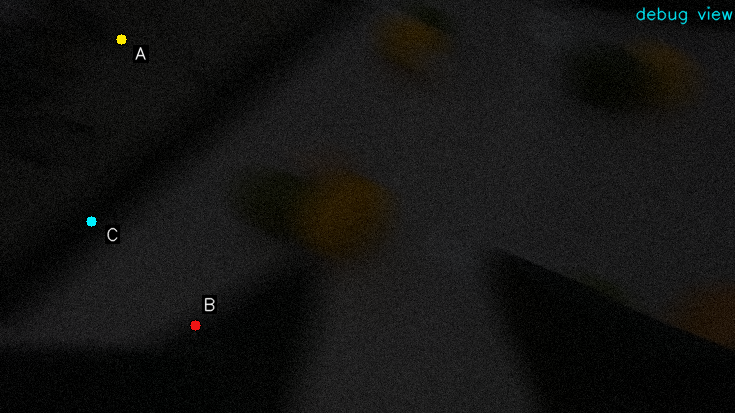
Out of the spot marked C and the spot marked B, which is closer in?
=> It's the spot marked B.
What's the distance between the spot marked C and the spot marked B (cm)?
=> It's about 29.9 centimeters.
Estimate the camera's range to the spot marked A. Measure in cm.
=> Maybe 217.8 centimeters.
